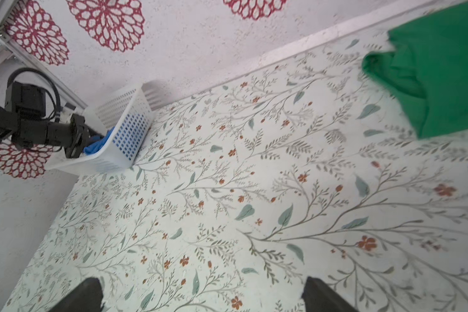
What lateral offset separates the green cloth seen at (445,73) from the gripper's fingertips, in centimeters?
29.0 centimetres to the right
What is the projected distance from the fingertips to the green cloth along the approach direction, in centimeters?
Approximately 20.8 centimetres
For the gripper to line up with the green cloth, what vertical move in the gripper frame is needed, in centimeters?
7.0 centimetres up
